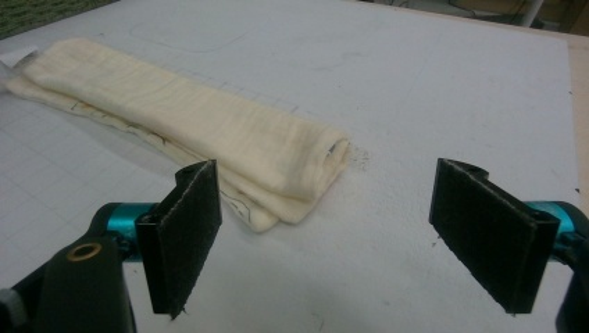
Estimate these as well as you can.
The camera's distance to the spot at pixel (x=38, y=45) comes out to 358 mm.
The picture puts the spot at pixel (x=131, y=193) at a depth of 190 mm.
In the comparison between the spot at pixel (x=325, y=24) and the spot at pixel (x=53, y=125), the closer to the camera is the spot at pixel (x=53, y=125).
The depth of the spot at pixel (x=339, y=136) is 182 mm.
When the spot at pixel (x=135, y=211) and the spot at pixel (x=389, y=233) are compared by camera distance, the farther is the spot at pixel (x=389, y=233).
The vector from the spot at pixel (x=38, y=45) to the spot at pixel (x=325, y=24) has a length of 347 mm.
